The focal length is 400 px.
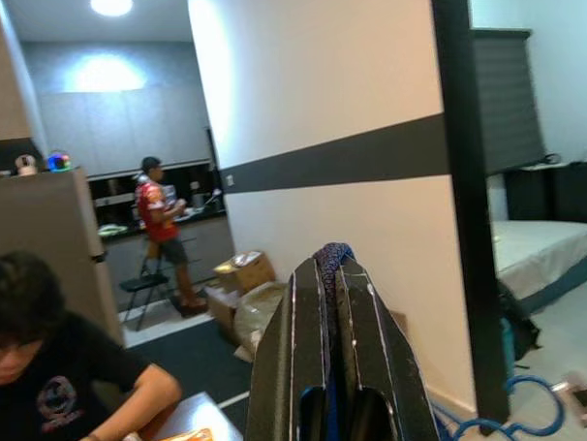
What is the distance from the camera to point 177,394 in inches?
34.70

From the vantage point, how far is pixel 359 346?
0.073 metres

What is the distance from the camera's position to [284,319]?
8.1 centimetres

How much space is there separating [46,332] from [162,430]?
298mm

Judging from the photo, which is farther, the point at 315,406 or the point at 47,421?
the point at 47,421

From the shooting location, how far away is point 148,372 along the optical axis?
88.4 centimetres

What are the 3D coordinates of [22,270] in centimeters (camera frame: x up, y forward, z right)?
(-9.4, 72.8, -50.5)

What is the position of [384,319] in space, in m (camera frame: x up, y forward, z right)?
(-0.020, 0.080, 0.018)

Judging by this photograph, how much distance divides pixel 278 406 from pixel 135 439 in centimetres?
78.9

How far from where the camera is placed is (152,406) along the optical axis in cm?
82.3

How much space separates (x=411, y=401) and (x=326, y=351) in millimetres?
16

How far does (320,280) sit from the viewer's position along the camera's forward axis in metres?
0.092

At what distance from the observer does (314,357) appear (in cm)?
7.1

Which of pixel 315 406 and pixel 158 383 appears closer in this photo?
pixel 315 406

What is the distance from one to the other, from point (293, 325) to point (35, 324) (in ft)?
2.689

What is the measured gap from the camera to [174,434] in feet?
2.524

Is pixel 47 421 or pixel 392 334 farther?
pixel 47 421

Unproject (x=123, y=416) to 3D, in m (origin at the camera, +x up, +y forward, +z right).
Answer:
(-0.387, 0.775, -0.336)

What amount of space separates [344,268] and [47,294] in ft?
2.683

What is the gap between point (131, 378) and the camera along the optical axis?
0.888m

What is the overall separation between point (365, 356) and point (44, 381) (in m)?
1.001
